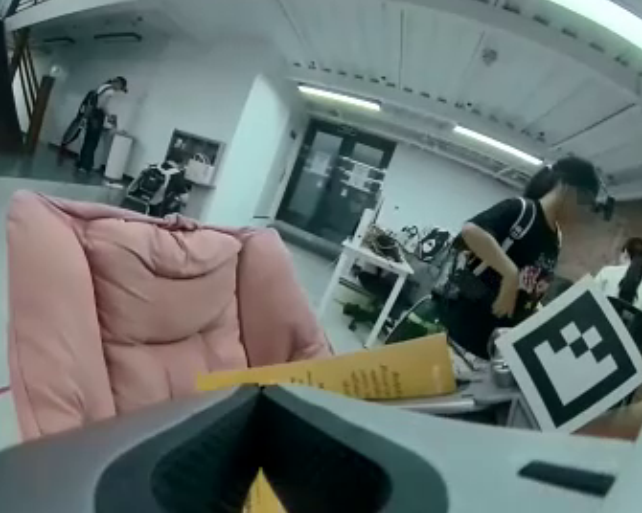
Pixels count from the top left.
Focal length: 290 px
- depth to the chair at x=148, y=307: 0.43 m
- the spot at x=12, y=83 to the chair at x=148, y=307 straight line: 5.53 m
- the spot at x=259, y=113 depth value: 3.80 m
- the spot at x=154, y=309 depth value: 0.44 m
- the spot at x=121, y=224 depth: 0.41 m
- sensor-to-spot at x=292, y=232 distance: 5.12 m
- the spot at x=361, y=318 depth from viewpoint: 3.09 m
